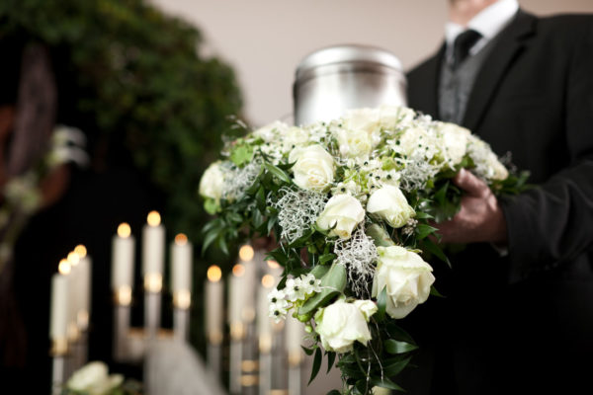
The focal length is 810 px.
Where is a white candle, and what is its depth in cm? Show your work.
Location: (84, 285)
Opposite edges: (84, 246), (84, 329)
Apparent span = 329 - 246 = 83 px
True span: about 21.4 cm
Distance from the camera = focal length * true span / apparent span = 810 * 21.4 / 83 = 208.8 cm
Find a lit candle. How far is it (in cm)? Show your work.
Location: (59, 308)
Opposite edges: (57, 354), (62, 260)
Apparent span = sqrt((62 - 57)^2 + (354 - 260)^2) = 94 px
True span: about 21.7 cm
Distance from the camera = focal length * true span / apparent span = 810 * 21.7 / 94 = 187.0 cm
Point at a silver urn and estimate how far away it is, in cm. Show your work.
Location: (346, 82)
Opposite edges: (293, 93), (402, 70)
Apparent span = sqrt((402 - 293)^2 + (93 - 70)^2) = 111 px
True span: about 19.7 cm
Distance from the camera = focal length * true span / apparent span = 810 * 19.7 / 111 = 143.8 cm
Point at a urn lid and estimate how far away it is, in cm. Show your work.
Location: (347, 58)
Opposite edges: (300, 61), (394, 55)
Apparent span = sqrt((394 - 300)^2 + (61 - 55)^2) = 94 px
True span: about 16.6 cm
Distance from the camera = focal length * true span / apparent span = 810 * 16.6 / 94 = 143.0 cm
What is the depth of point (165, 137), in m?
3.115
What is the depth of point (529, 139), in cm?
164.5
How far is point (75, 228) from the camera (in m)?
2.970
